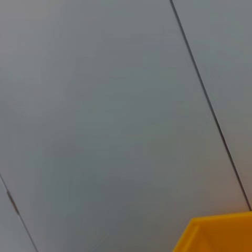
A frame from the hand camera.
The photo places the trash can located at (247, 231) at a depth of 33.8 cm.
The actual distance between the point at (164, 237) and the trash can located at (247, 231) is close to 13.5 cm.
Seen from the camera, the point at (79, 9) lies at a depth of 39.9 cm.
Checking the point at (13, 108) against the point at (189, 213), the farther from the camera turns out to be the point at (13, 108).
